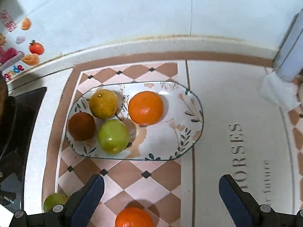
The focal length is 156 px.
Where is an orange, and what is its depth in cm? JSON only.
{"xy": [145, 107], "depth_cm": 25.6}
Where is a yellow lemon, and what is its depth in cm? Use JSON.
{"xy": [103, 104], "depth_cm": 26.4}
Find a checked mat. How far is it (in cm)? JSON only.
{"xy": [137, 183], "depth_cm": 26.7}
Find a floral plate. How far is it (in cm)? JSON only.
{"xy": [187, 103], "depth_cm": 29.5}
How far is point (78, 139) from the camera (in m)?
0.266
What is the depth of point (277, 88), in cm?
29.9
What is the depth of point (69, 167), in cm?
28.7
